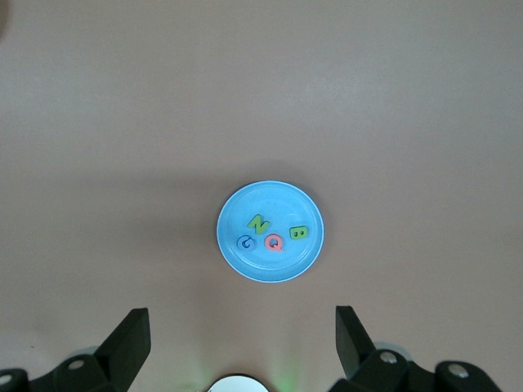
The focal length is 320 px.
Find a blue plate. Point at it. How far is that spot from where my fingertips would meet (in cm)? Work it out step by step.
Where the fingertips would meet: pixel (242, 312), depth ≈ 16.4 cm
Blue plate: pixel (278, 201), depth ≈ 59.0 cm
Ahead = object depth − fingertip depth = 59.0 − 16.4 = 42.6 cm
Right of the fingertips ≈ 3.8 cm
Down from the fingertips ≈ -5.2 cm
Distance = √(ahead² + right² + down²) = √(42.6² + 3.8² + (-5.2)²) = 43.1 cm
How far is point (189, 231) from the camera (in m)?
0.615
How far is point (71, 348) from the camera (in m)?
0.683
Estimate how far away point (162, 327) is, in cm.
66.2
